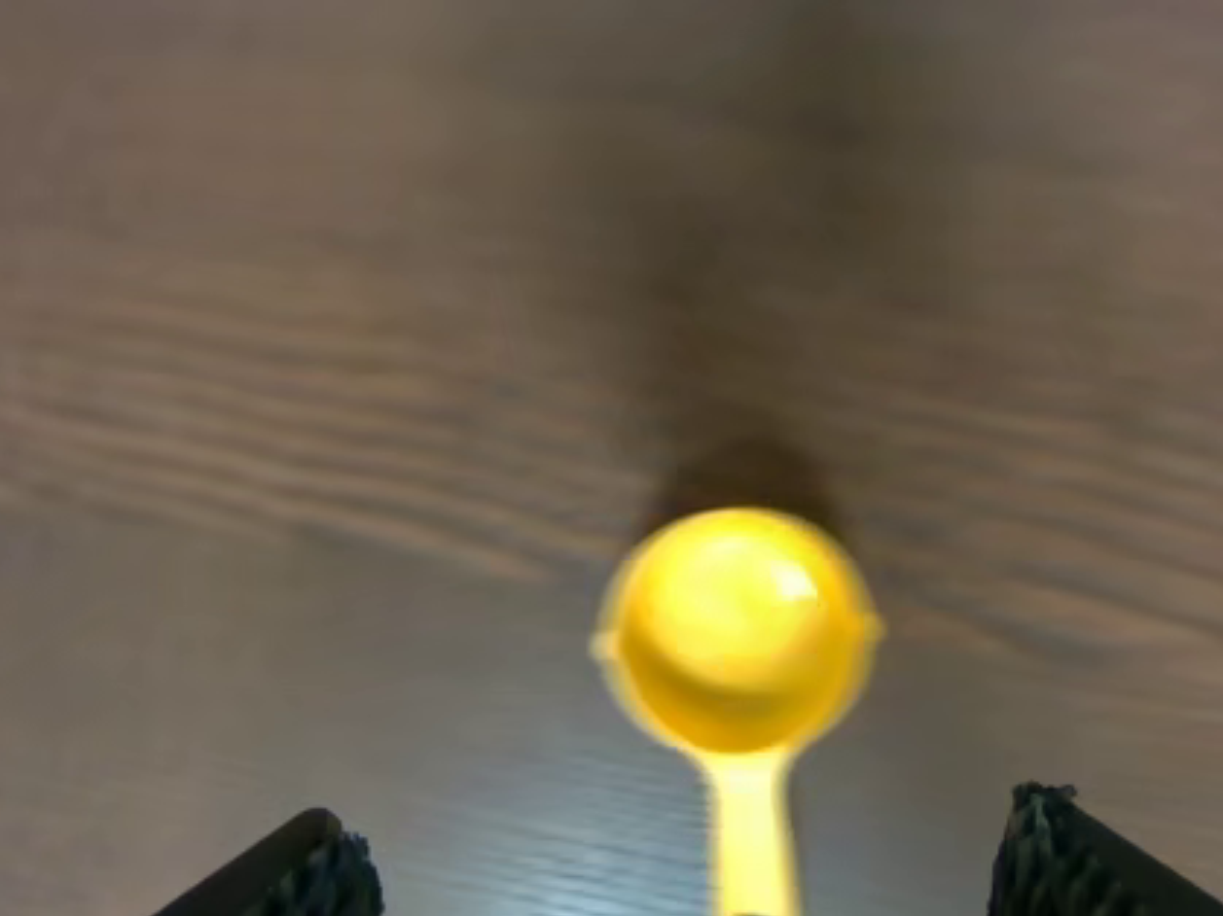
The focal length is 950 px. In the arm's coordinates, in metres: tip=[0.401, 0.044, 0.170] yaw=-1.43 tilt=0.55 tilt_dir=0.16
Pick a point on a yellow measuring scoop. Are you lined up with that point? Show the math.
Yellow measuring scoop: pixel (739, 625)
Where the gripper would land: (690, 708)
Gap right in the image ~ 0.013 m
Gap up in the image ~ 0.021 m
Image right, in the arm's axes = (cos(yaw), sin(yaw)) = (cos(-1.43), sin(-1.43)) = (0.140, -0.990)
Image up, in the arm's axes = (-sin(yaw), cos(yaw)) = (0.990, 0.140)
Move = gap right * image right + gap up * image up = 0.013 * (0.140, -0.990) + 0.021 * (0.990, 0.140) = (0.023, -0.010) m
Goal = tip + move = (0.401, 0.044) + (0.023, -0.010) = (0.424, 0.034) m
Distance to move = sqrt(0.023**2 + (-0.010)**2) = 0.025 m
Lined up (within 0.02 m)? 0.025 >= 0.02, so no
